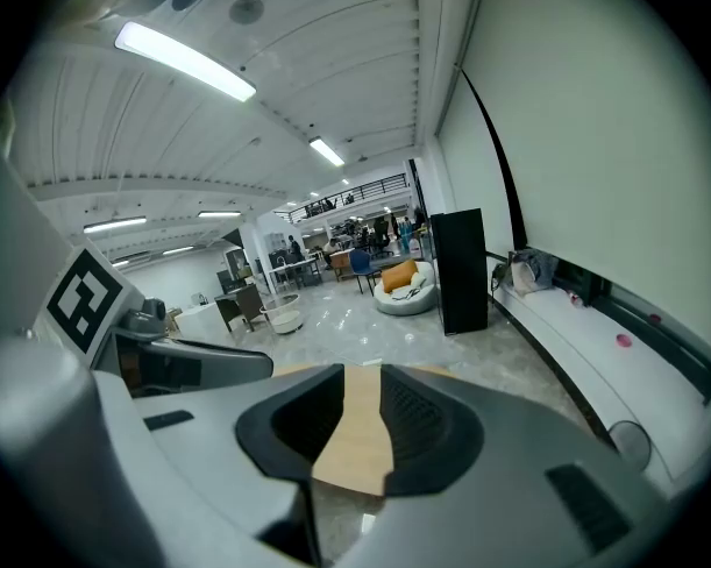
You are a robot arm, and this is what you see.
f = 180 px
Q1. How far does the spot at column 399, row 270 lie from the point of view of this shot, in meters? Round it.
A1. I'd estimate 2.39 m.

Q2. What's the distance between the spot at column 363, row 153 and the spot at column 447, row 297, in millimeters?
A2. approx 3715 mm

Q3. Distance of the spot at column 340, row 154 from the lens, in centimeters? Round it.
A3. I'd say 319 cm.

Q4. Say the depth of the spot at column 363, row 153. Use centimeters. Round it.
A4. I'd say 337 cm.

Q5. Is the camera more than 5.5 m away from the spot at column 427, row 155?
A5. No

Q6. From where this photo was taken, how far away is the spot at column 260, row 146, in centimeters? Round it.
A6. The spot at column 260, row 146 sits about 210 cm away.

